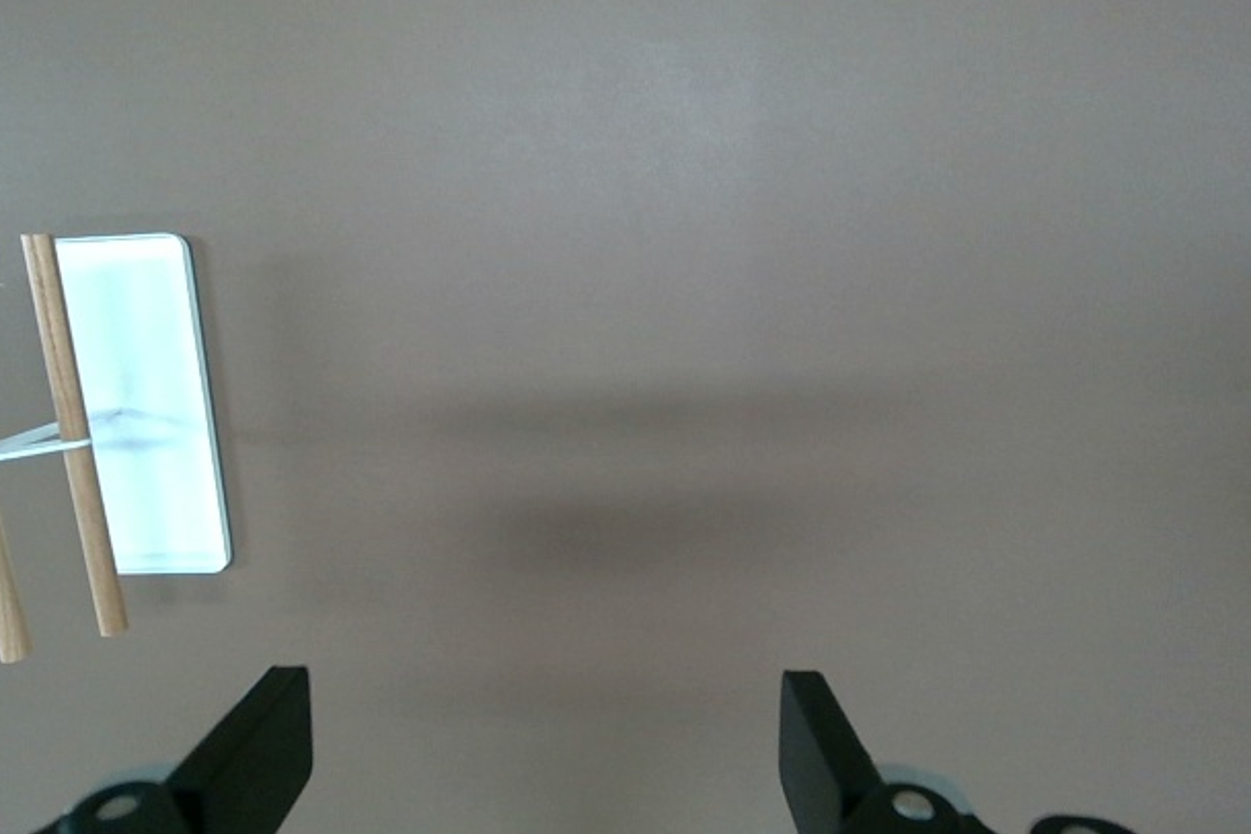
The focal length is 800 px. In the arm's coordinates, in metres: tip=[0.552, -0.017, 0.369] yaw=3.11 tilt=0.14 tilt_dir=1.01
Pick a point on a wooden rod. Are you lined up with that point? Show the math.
Wooden rod: at (40, 247)
Spot straight below the gripper: (624, 361)
Gap right in the picture ≈ -0.310 m
Gap up in the picture ≈ 0.085 m
Picture right, in the arm's axes = (cos(yaw), sin(yaw)) = (cos(3.11), sin(3.11)) = (-1.000, 0.032)
Picture up, in the arm's axes = (-sin(yaw), cos(yaw)) = (-0.032, -1.000)
Move = gap right × picture right + gap up × picture up = -0.310 × (-1.000, 0.032) + 0.085 × (-0.032, -1.000) = (0.307, -0.095) m
Target = tip + move = (0.552, -0.017) + (0.307, -0.095) = (0.859, -0.112) m
Length of the move = √(0.307² + (-0.095)²) = 0.321 m
Lined up (within 0.02 m)? 0.321 ≥ 0.02, so no
